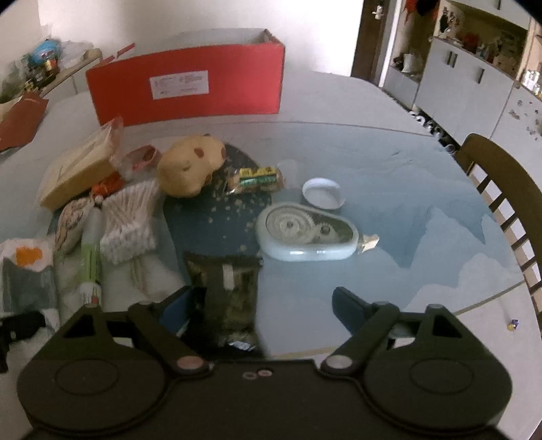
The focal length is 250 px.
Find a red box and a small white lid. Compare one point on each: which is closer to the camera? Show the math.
Red box: at (166, 84), depth ≈ 28.2 cm
Small white lid: at (322, 193), depth ≈ 22.6 cm
Compare the depths: 22.6 < 28.2
Answer: small white lid
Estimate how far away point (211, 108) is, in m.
0.325
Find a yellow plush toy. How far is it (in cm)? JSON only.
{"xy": [187, 165], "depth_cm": 19.2}
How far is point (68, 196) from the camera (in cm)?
21.0
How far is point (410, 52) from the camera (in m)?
1.980
